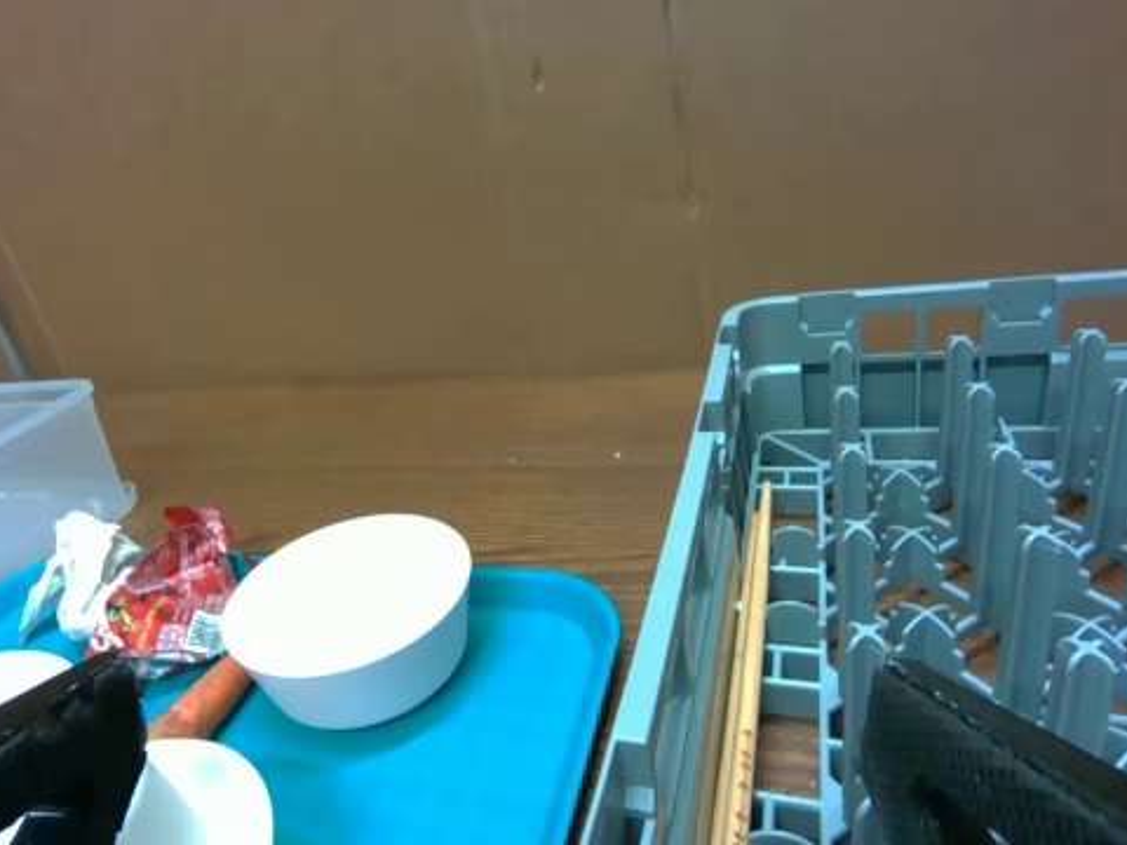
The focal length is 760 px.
Verify: width of the white bowl at <343, 620> > 70mm?
yes
What is the depth value of the white bowl at <343, 620>? Give it in millimetres. Answer in a sentence.
The camera's distance to the white bowl at <343, 620> comes out to 392mm.
Any idea how far the crinkled red wrapper at <165, 609> is from the white bowl at <343, 620>? Give it in millimetres. Answer in a sentence.
In the real scene, the crinkled red wrapper at <165, 609> and the white bowl at <343, 620> are separated by 107mm, point to point.
